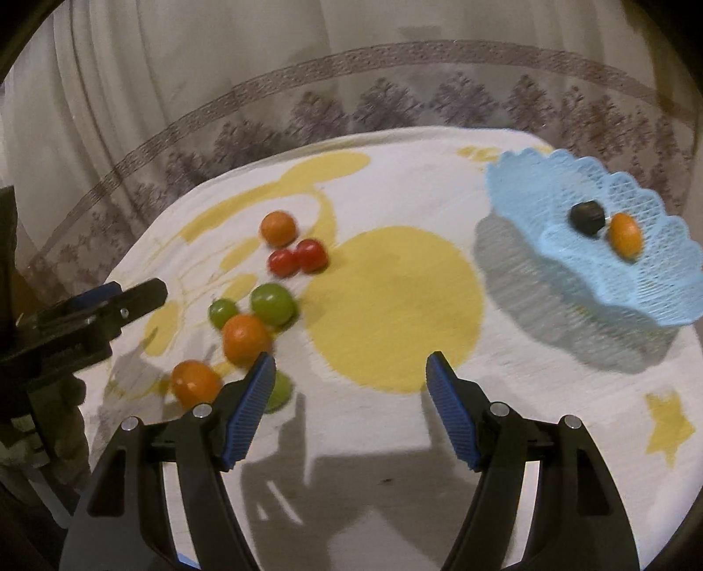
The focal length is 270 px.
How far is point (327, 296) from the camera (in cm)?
21.6
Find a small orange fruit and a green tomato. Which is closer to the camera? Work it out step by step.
Small orange fruit: pixel (279, 230), depth ≈ 26.6 cm
Green tomato: pixel (272, 302), depth ≈ 19.1 cm
Comparison: 19.1 < 26.6
Closer to the camera: green tomato
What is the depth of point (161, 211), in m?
0.54
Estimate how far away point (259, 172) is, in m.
0.46
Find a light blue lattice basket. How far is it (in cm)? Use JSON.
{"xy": [533, 189], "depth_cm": 19.8}
